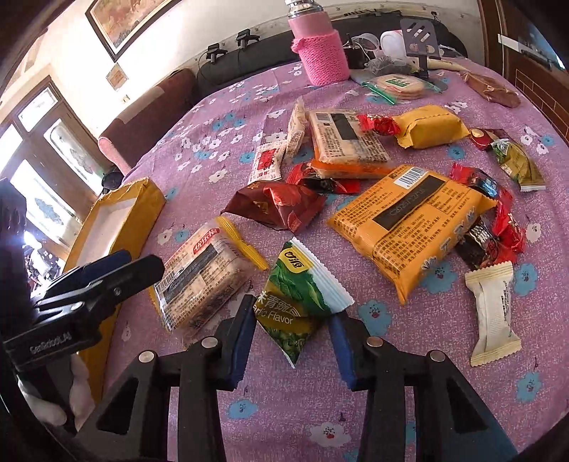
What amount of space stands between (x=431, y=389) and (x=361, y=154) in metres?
0.16

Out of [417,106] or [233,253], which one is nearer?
[233,253]

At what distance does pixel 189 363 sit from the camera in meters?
0.06

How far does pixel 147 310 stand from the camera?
0.18 metres

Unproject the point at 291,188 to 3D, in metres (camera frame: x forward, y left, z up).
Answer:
(0.156, -0.001, 0.040)

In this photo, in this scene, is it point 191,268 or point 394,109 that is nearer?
point 191,268

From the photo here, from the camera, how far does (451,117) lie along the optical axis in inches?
5.41

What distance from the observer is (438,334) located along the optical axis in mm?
96

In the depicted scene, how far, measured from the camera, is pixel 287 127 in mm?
254

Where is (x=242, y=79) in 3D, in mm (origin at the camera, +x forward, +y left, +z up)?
(1144, 322, 1110)

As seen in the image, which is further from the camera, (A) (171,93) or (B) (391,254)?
(A) (171,93)

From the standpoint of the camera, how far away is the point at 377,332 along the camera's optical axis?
4.35 inches

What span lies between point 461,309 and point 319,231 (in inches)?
4.45

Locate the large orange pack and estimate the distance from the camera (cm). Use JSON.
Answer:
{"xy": [416, 221], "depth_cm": 10.8}

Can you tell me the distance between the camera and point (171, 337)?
5.99 inches

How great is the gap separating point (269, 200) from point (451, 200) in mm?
123

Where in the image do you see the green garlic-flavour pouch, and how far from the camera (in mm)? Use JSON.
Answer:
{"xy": [299, 297], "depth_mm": 104}

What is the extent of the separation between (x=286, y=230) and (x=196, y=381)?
5.10 inches

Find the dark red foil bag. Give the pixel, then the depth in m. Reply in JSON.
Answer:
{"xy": [280, 205], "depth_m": 0.145}

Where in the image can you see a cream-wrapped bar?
[495,313]

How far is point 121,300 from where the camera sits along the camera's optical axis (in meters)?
0.10
